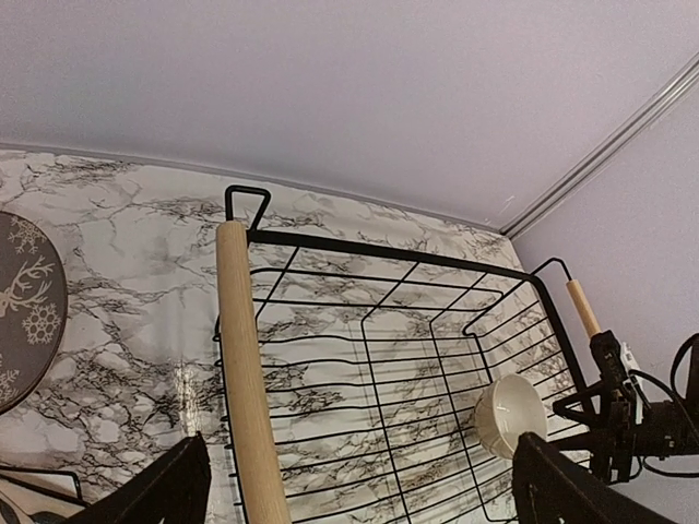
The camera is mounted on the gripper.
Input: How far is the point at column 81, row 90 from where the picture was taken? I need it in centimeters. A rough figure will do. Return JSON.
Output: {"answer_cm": 33}
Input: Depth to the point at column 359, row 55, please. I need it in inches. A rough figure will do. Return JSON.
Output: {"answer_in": 16}
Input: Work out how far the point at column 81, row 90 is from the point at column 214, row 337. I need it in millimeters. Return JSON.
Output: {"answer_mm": 347}
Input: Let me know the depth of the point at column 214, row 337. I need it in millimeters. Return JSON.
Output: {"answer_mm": 363}
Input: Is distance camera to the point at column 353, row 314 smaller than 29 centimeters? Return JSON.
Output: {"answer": false}
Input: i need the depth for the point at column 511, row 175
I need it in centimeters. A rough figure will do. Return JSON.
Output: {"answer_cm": 69}
